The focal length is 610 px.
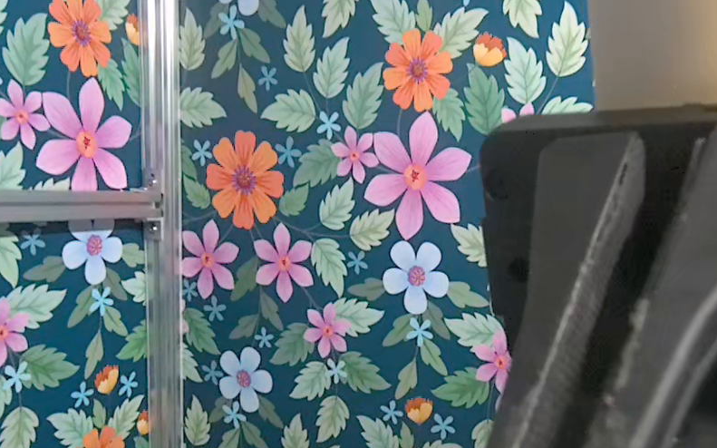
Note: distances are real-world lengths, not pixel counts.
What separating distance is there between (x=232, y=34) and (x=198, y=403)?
486mm

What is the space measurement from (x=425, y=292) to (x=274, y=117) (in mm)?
295

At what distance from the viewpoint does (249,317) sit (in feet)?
2.915

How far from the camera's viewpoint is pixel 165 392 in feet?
3.046

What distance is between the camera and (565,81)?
0.692 m

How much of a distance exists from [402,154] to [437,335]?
218mm

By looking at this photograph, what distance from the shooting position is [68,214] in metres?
0.779

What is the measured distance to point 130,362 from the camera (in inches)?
35.36

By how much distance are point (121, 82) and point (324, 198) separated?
0.291 meters

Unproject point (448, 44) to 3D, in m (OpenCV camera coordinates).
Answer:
(0.112, -0.194, 0.752)

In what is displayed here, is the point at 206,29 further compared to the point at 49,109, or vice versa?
the point at 206,29

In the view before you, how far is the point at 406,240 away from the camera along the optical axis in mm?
785

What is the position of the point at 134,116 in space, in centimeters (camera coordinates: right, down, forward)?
(-28.6, -12.4, 90.1)

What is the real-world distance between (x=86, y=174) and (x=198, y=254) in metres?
0.168

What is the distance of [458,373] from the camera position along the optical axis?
29.96 inches

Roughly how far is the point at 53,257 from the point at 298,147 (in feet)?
1.029

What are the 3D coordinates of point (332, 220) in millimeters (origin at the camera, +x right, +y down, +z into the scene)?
(-29, 2, 828)

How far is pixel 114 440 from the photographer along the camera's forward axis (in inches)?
34.37

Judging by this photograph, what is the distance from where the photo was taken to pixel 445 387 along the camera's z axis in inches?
30.26
